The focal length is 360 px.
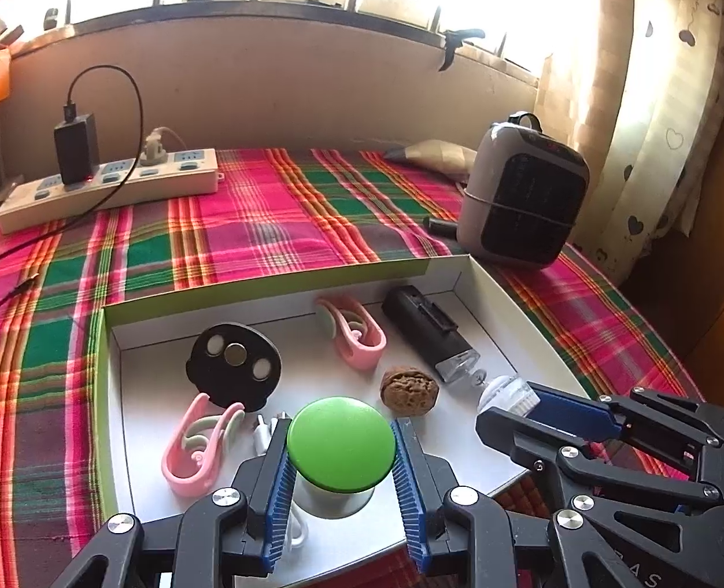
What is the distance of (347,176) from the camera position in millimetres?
423

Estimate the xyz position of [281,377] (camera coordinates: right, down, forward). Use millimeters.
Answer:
(-42, 43, 181)

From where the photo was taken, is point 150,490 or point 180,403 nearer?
point 150,490

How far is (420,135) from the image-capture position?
569 mm

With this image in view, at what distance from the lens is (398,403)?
0.165 m

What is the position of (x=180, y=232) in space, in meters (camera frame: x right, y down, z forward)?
(-0.145, -0.053, 0.260)

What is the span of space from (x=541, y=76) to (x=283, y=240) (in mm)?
508

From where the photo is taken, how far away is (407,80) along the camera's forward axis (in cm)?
49.5

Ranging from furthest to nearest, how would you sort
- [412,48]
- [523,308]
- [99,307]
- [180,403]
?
[412,48], [523,308], [99,307], [180,403]

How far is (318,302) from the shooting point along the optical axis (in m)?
0.209

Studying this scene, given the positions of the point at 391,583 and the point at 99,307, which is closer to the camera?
the point at 391,583

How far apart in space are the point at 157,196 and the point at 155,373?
0.215m

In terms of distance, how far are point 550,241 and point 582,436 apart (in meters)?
0.220

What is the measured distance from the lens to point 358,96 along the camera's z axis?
19.44 inches

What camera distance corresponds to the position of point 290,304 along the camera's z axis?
207 millimetres

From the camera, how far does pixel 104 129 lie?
1.212 ft

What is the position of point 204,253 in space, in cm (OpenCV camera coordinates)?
(-11.7, -3.3, 24.8)

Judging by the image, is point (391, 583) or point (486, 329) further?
point (486, 329)

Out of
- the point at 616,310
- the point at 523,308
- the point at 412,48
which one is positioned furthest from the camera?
the point at 412,48

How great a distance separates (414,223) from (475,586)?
341mm

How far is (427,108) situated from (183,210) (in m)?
0.436

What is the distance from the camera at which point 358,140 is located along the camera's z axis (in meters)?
0.543

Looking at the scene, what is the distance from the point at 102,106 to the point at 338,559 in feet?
1.855
